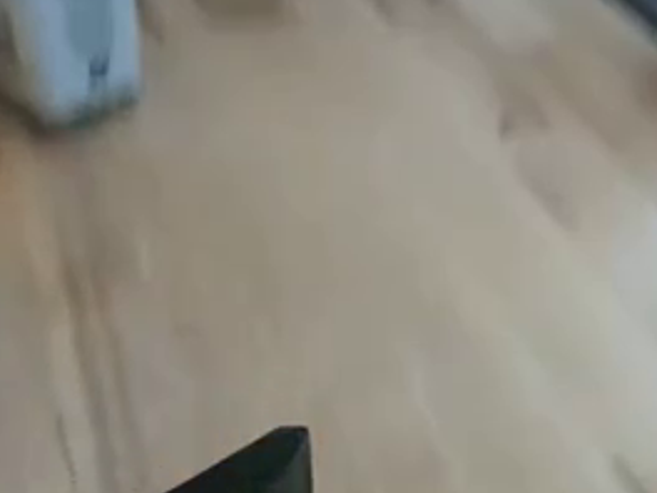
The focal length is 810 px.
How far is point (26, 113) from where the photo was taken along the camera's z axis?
307 millimetres

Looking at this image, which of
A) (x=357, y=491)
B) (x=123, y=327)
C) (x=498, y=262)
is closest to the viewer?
(x=357, y=491)

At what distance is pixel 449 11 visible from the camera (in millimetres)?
415

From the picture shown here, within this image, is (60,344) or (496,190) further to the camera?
(496,190)

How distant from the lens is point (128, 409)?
21.3 cm

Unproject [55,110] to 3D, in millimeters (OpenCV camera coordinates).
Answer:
(-90, -45, 287)

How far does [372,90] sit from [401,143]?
0.04 metres

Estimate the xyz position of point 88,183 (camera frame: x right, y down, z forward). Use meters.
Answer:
(-0.079, -0.020, 0.282)

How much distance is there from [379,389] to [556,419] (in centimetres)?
5.2

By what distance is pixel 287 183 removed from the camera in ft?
0.96

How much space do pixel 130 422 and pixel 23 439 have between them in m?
0.03

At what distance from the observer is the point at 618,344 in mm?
248

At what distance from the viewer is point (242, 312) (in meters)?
0.24

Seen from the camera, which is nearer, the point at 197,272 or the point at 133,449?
the point at 133,449

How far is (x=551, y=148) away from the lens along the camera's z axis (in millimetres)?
330

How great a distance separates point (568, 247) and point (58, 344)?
171mm

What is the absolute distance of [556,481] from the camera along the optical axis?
20.7 centimetres

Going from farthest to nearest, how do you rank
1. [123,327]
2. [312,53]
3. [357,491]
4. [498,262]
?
[312,53] → [498,262] → [123,327] → [357,491]

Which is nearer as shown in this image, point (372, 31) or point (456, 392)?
point (456, 392)

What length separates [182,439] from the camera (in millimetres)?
208

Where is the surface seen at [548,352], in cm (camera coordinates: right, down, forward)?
(6.8, 3.3, 24.3)
